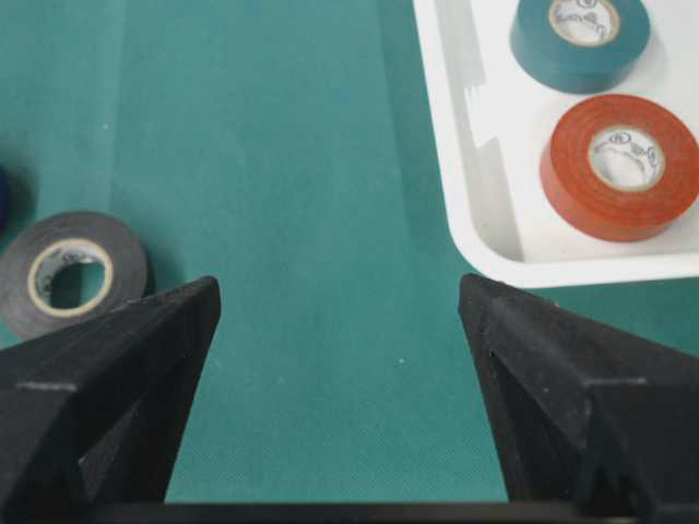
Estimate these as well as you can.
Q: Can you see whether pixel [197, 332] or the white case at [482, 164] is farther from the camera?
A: The white case at [482, 164].
